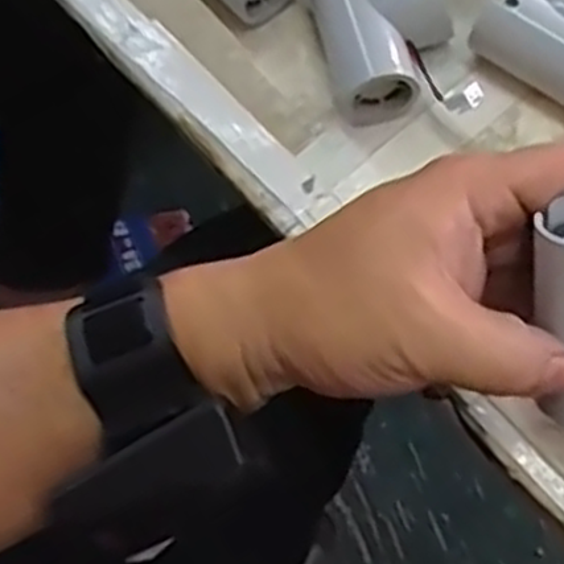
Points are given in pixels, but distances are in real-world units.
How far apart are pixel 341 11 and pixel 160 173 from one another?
3.023 ft

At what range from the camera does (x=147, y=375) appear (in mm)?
330

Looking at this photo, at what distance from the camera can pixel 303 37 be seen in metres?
0.442

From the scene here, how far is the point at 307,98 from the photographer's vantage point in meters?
0.426

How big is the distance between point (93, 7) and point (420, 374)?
0.265 meters

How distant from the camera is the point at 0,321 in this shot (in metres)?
0.357

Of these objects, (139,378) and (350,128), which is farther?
(350,128)

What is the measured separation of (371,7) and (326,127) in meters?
0.055

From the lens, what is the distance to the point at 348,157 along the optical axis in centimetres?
40.9

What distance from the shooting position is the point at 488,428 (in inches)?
14.19

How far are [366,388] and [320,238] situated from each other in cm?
5.6

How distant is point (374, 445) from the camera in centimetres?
111.0

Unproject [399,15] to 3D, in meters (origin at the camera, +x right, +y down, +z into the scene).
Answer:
(0.050, -0.114, 0.401)

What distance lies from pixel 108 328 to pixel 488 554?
82.4 centimetres

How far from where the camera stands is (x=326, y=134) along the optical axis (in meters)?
0.416

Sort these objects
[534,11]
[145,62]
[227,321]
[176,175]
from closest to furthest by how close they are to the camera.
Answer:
[227,321]
[534,11]
[145,62]
[176,175]

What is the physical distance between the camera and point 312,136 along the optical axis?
0.417m

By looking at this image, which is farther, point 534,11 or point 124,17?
point 124,17

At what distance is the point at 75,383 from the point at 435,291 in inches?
5.03

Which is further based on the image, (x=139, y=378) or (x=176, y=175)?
(x=176, y=175)

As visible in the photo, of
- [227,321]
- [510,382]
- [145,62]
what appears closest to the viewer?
[510,382]

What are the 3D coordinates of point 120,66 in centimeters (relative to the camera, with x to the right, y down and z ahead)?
(-7.6, -10.2, 45.4)

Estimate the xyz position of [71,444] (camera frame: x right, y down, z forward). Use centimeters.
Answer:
(-7.1, 5.5, 33.7)
